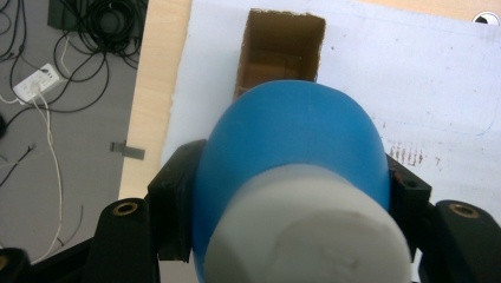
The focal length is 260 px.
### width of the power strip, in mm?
96 mm.

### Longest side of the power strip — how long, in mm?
212 mm.

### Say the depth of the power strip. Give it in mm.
1173 mm.

